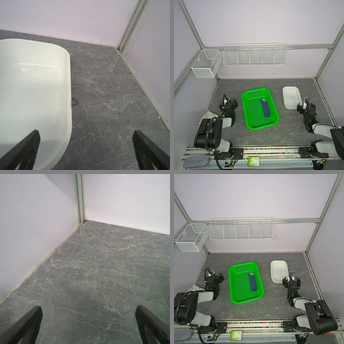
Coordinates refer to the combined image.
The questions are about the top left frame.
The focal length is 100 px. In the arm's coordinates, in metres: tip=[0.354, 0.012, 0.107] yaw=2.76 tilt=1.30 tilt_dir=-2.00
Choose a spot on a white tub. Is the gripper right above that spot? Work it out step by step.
White tub: pixel (4, 94)
Spot straight below the gripper: (73, 159)
Error right in the image ≈ -0.151 m
Error up in the image ≈ 0.095 m
Image right, in the arm's axes = (cos(yaw), sin(yaw)) = (cos(2.76), sin(2.76)) = (-0.928, 0.372)
Image up, in the arm's axes = (-sin(yaw), cos(yaw)) = (-0.372, -0.928)
Move = error right * image right + error up * image up = -0.151 * (-0.928, 0.372) + 0.095 * (-0.372, -0.928) = (0.105, -0.144) m
Target = tip + move = (0.354, 0.012) + (0.105, -0.144) = (0.459, -0.132) m
Length of the move = sqrt(0.105^2 + (-0.144)^2) = 0.178 m
Lined up (within 0.02 m)? 0.178 >= 0.02, so no
